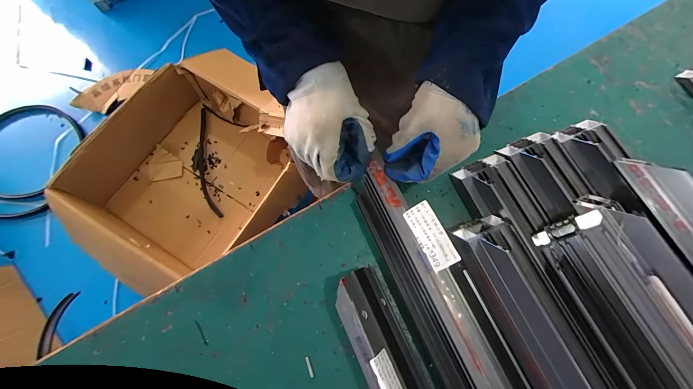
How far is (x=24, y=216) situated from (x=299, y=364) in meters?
1.34

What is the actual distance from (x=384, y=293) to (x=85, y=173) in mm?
1137

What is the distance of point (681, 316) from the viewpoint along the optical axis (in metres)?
0.29

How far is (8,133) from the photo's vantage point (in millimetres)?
1200

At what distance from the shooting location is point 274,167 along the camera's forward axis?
124.6 centimetres

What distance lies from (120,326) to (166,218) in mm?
906

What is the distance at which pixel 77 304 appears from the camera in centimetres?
101.2

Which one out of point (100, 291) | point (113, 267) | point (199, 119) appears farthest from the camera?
point (199, 119)

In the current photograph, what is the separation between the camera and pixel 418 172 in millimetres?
304

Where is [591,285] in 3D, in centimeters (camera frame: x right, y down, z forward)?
(26.1, 9.7, 32.0)

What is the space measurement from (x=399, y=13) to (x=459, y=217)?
10.14 inches

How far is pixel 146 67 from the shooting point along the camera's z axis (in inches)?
56.44

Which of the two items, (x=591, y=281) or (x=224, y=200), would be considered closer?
(x=591, y=281)

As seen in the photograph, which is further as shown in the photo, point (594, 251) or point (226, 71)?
point (226, 71)

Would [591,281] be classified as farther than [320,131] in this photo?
Yes

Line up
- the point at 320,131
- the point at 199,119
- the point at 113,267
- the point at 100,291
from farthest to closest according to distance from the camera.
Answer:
1. the point at 199,119
2. the point at 100,291
3. the point at 113,267
4. the point at 320,131

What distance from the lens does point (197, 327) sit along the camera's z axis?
0.35 m

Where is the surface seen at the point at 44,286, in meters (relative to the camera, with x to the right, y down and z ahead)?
(-1.114, 0.339, 1.107)

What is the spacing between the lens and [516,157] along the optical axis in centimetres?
41.0

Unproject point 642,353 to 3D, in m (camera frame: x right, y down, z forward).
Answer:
(0.296, 0.159, 0.300)

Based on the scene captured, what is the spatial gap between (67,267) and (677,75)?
1795 millimetres

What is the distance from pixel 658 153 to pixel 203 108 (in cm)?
143.9

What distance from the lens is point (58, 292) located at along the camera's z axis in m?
1.11
